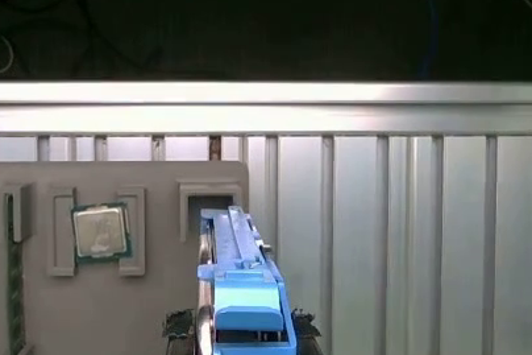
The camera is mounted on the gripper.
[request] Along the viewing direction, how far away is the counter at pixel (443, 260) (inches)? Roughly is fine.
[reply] About 15 in from the camera.
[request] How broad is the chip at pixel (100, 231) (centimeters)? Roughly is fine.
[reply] 4 cm wide.
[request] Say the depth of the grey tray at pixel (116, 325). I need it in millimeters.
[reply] About 359 mm.
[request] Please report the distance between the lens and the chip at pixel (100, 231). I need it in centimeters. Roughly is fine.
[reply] Somewhere near 34 cm.
